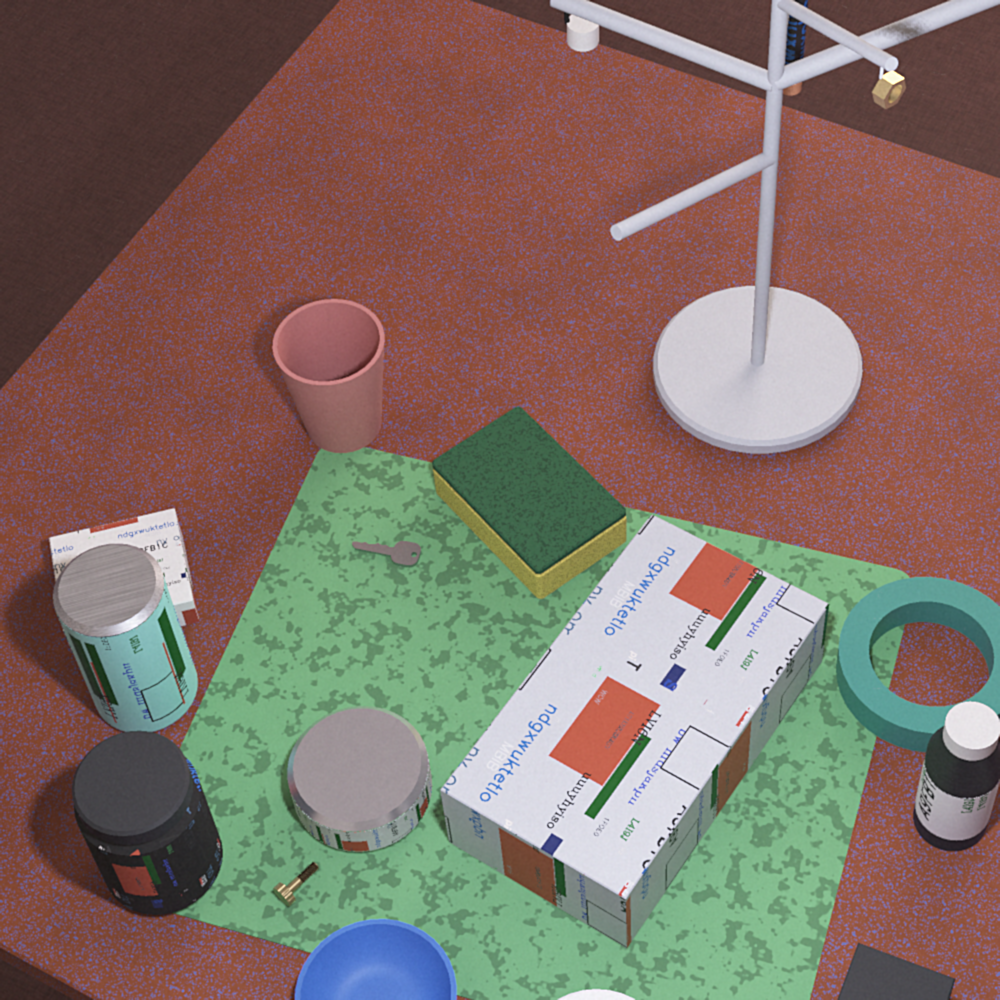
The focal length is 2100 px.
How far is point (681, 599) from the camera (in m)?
1.272
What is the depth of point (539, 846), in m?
1.181
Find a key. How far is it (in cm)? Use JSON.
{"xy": [395, 552], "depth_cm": 138.4}
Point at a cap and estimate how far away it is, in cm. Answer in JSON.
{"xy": [582, 34], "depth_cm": 128.9}
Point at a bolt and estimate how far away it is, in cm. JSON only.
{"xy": [294, 885], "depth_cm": 123.9}
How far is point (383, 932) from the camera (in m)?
1.207
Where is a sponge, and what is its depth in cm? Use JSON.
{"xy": [530, 501], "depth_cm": 136.2}
